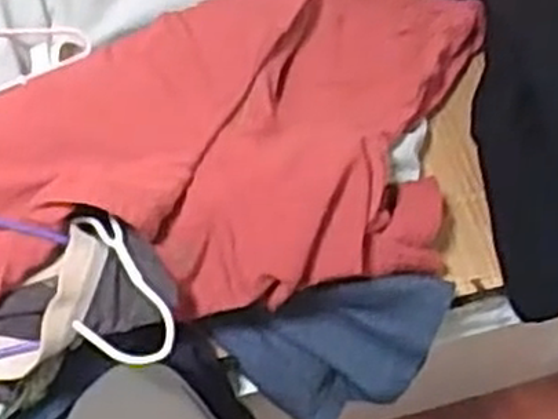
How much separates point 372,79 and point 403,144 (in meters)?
0.053

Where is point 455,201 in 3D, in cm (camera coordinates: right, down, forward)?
(13.2, -0.6, 77.8)

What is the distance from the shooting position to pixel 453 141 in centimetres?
79.7

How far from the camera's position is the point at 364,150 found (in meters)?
0.673

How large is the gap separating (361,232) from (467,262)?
0.133 metres

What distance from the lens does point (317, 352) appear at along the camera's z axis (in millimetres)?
723

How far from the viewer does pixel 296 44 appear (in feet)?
2.445

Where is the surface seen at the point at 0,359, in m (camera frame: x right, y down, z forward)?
(-0.175, 0.094, 0.617)

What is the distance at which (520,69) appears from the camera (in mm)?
827

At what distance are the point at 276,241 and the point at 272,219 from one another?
14mm

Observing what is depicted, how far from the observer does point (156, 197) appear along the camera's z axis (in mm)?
626

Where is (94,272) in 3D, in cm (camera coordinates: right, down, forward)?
(-11.4, 3.9, 60.9)

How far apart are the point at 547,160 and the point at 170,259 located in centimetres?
32.6

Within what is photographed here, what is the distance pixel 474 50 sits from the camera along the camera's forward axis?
0.817 m

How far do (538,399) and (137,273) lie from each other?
26.37 inches

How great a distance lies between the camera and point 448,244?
30.25 inches

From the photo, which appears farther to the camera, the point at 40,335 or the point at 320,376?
the point at 320,376

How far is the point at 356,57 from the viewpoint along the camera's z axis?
75.9 centimetres

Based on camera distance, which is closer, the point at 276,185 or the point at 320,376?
the point at 276,185

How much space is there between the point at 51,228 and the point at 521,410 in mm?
696

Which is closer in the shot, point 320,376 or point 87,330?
point 87,330
